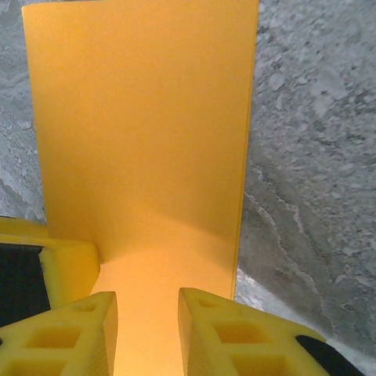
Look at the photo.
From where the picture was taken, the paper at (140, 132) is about 0.111 m away.
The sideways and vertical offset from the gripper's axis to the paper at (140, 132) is 0.003 m to the left and 0.043 m up.
